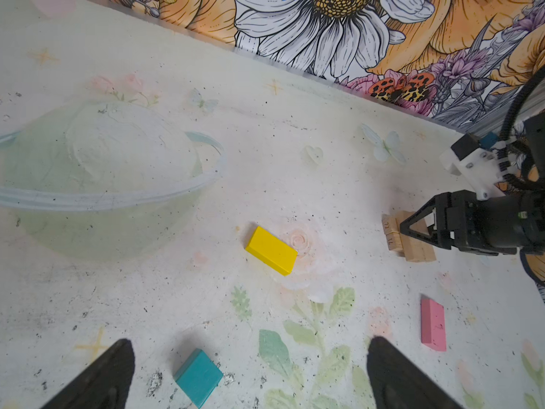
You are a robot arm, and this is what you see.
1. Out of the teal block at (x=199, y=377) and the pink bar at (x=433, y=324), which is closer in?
The teal block
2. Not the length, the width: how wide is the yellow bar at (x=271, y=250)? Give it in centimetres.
3.4 cm
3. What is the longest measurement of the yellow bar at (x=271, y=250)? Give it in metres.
0.064 m
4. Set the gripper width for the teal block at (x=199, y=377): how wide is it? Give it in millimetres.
33 mm
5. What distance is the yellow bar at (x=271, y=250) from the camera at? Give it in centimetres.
30.2 cm
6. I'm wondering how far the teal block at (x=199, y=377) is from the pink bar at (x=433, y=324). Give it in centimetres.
33.5 cm
